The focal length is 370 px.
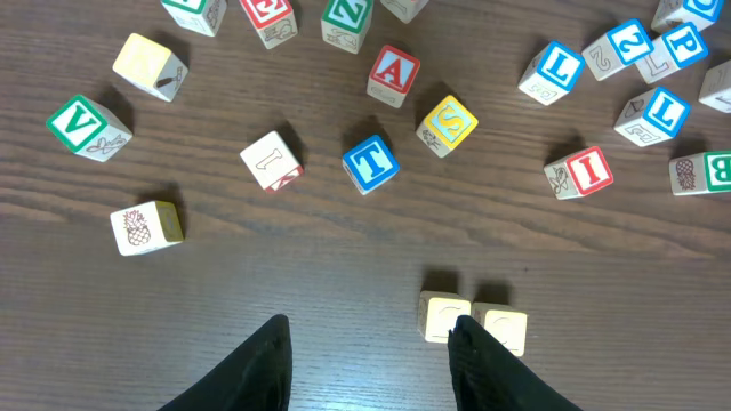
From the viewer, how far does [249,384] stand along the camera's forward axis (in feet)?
0.214

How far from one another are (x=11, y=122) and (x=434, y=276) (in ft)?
1.104

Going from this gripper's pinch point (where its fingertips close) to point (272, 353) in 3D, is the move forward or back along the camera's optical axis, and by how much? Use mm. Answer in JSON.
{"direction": "back", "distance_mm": 17}

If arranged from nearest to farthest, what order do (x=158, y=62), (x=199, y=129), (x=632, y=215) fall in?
(x=158, y=62), (x=199, y=129), (x=632, y=215)

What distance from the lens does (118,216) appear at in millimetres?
244

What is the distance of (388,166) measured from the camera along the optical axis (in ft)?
0.852

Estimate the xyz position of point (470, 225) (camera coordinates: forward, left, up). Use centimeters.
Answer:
(29.2, -8.0, -1.5)

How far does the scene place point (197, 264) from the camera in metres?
0.275

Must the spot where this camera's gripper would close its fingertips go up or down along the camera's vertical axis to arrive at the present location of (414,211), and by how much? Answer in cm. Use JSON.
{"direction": "up", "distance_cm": 2.9}

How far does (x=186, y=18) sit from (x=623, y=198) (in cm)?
36.9

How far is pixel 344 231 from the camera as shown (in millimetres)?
285

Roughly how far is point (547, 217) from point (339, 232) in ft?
0.547

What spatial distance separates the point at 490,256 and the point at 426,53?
0.560ft

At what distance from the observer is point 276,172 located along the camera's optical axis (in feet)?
0.831

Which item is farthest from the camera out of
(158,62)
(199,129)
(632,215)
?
(632,215)

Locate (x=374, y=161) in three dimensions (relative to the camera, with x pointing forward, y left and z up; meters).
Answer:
(0.259, -0.004, 0.031)

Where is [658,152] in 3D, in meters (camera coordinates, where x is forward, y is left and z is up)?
(0.308, -0.244, 0.045)

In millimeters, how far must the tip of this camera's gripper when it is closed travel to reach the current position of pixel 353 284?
189

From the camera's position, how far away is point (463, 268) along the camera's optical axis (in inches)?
11.38

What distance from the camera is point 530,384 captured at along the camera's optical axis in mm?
61

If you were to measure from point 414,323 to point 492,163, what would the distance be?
140 millimetres

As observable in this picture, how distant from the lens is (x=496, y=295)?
29.0 cm

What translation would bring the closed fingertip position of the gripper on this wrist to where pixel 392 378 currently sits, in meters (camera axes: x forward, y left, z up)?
(0.184, -0.019, -0.096)

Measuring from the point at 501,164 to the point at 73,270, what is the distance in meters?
0.333

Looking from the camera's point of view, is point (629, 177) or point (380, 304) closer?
point (380, 304)
